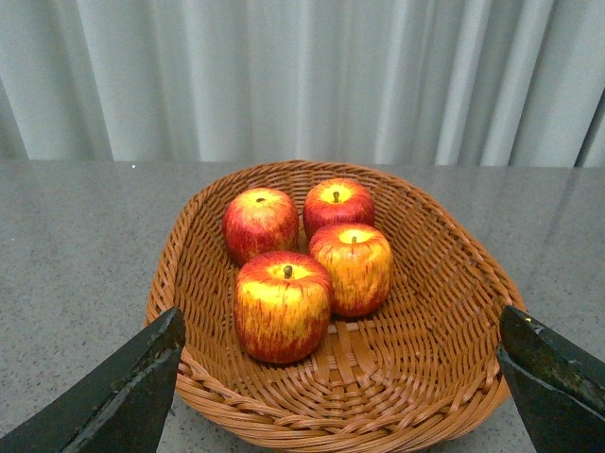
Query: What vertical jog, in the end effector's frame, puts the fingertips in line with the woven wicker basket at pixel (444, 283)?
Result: down 11.5 cm
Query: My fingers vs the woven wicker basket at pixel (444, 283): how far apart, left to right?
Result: right 10.4 cm
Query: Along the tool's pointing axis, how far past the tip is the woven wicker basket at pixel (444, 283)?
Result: 16.0 cm
